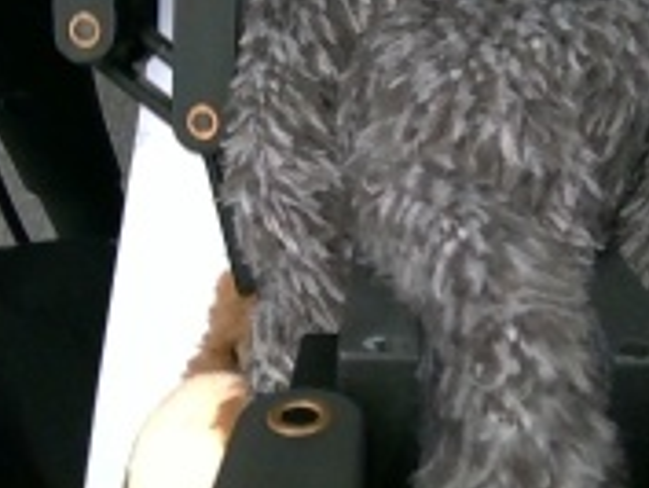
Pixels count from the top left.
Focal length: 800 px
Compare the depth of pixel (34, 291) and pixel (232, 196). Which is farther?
pixel (34, 291)
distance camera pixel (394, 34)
0.100m
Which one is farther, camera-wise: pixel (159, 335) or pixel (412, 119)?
pixel (159, 335)
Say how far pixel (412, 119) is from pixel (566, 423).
0.039m
